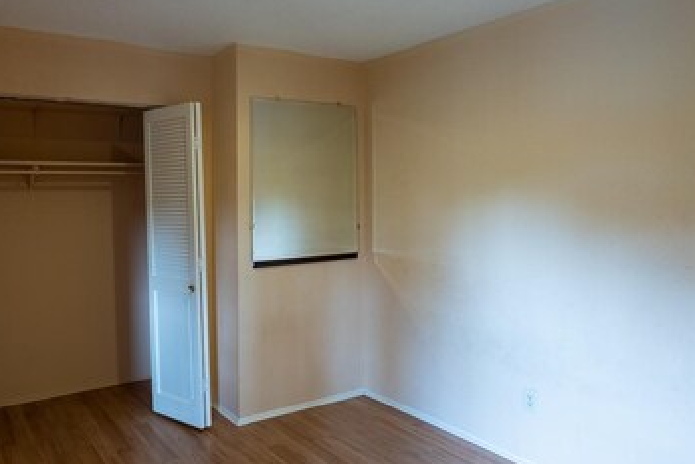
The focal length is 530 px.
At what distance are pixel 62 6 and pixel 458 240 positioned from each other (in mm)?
2696

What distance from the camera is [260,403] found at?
3.62 metres

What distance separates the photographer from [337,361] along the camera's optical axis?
13.3 feet

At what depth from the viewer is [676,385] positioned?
272cm

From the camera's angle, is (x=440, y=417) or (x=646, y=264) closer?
(x=646, y=264)

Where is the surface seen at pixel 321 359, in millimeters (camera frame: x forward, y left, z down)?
(3955, 229, 922)

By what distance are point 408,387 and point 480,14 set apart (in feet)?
8.13

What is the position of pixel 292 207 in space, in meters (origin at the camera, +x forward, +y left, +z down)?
(3.69, 0.42, -0.18)

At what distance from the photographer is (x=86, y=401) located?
362cm

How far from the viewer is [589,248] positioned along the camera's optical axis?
2948mm

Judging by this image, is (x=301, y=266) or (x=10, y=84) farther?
(x=301, y=266)

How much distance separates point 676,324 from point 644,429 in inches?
20.6

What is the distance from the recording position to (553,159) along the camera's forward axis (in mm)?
3044

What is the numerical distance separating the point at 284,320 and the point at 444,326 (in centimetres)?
105

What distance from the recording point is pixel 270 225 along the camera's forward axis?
3589 millimetres

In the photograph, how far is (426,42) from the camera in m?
3.59

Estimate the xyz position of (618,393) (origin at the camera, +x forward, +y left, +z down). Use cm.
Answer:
(290, -124, 76)

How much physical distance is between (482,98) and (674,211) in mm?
1148

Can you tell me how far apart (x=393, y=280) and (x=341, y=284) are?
0.37 m

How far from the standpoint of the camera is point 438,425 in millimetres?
3748
